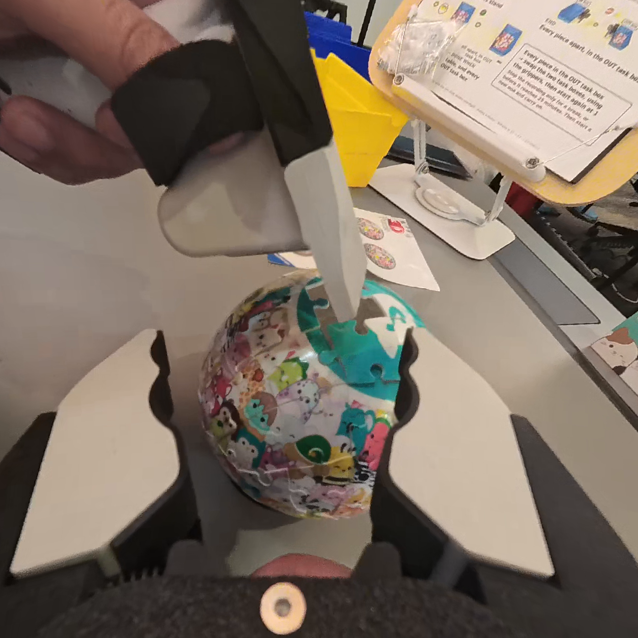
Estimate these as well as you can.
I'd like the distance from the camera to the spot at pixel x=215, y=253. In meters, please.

0.119

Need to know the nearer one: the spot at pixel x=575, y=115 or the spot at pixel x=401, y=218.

spot at pixel x=575, y=115

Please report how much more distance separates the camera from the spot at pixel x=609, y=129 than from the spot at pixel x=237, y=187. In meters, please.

0.300

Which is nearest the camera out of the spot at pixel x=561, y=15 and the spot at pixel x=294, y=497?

spot at pixel x=294, y=497

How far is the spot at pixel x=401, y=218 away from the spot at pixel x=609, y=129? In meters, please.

0.225

